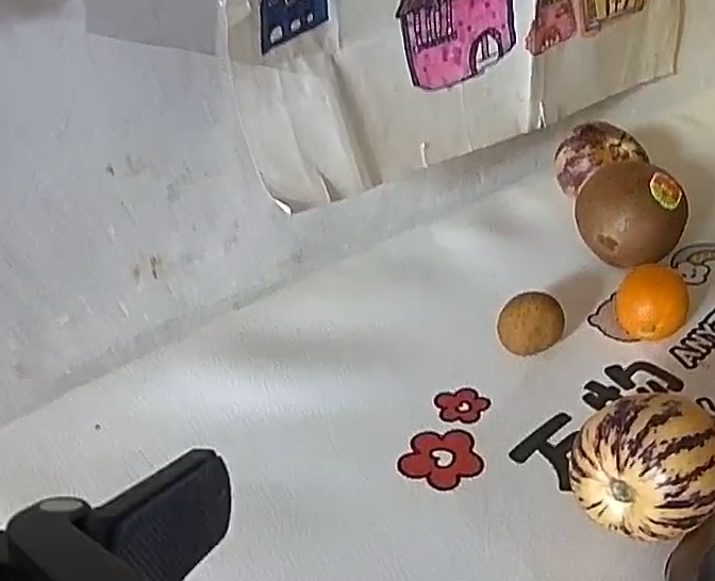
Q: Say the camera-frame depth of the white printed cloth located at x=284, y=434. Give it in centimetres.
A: 31.1 cm
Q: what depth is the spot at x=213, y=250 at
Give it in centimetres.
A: 36.8 cm
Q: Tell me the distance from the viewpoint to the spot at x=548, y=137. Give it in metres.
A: 0.483 m
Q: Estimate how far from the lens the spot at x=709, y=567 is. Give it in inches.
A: 8.9 in
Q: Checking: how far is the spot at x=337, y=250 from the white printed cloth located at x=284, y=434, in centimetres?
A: 12.8 cm
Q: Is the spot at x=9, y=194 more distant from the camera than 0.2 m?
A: yes
